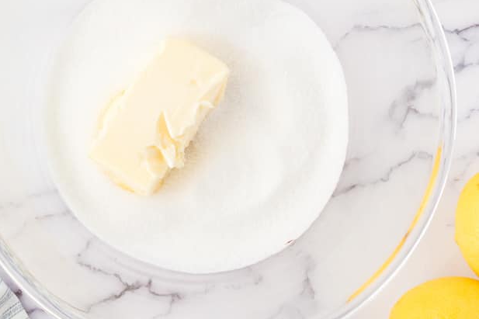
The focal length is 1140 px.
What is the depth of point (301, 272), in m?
0.615
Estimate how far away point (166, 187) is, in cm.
60.5
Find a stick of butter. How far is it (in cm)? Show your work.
Pixel: (158, 115)
Opposite edges: (112, 178), (205, 51)
Size in the image = √((205 - 112)² + (178 - 51)²) = 157 px
Actual size ≈ 8.0 cm
Depth = focal length · actual size / size in the image = 1140 · 8.0 / 157 = 58.1 cm
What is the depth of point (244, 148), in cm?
60.4
